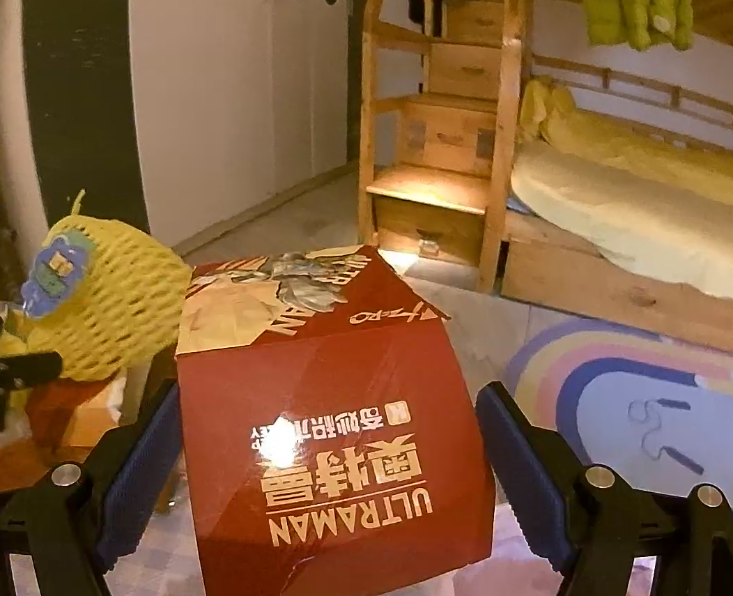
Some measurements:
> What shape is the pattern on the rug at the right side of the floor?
The rug has curved, rainbow-like arches on it.
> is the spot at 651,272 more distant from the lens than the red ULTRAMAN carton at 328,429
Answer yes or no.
yes
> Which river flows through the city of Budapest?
The Danube
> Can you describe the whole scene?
A gripper with two dark jaws is holding a red box in what looks like a bedroom. Behind it are a wooden bed with yellow bedding, wooden steps with drawers, and a colorful rug on the floor. A yellow mesh item sits off to the left.
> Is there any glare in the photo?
Yes, a bright patch of glare shows on the front of the box in the gripper.
